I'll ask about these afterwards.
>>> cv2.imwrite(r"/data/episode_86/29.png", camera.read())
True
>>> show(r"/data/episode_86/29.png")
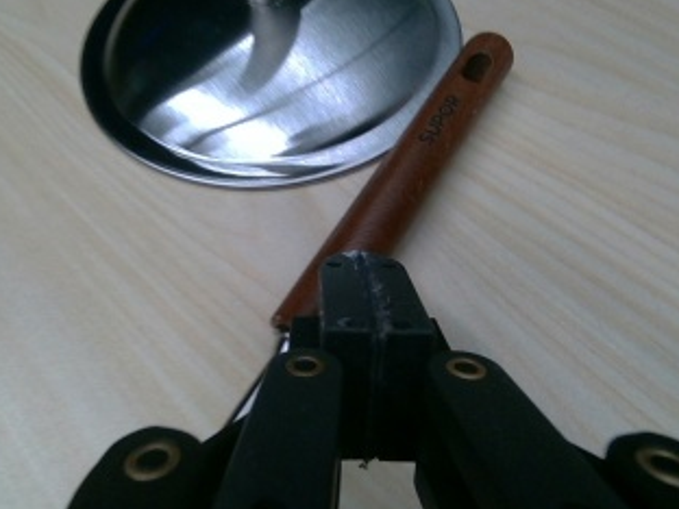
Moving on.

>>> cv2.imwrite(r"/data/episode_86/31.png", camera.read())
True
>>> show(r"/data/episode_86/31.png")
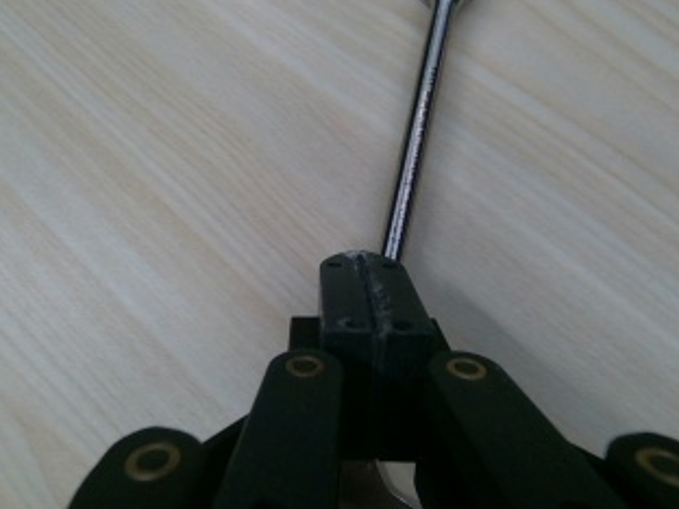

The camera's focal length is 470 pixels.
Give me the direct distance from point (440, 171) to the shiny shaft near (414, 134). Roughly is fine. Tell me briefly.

It's about 12 millimeters.

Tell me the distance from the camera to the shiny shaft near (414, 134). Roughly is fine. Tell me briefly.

The shiny shaft near (414, 134) sits about 130 millimeters away.

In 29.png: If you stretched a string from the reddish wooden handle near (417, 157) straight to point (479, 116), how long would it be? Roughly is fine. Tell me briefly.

It comes to 38 millimeters.

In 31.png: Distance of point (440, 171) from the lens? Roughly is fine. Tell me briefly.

It's roughly 132 millimeters from the lens.

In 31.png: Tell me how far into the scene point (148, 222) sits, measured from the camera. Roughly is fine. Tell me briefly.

Maybe 129 millimeters.

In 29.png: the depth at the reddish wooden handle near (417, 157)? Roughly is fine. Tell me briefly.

Close to 142 millimeters.

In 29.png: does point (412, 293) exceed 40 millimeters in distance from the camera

Yes.

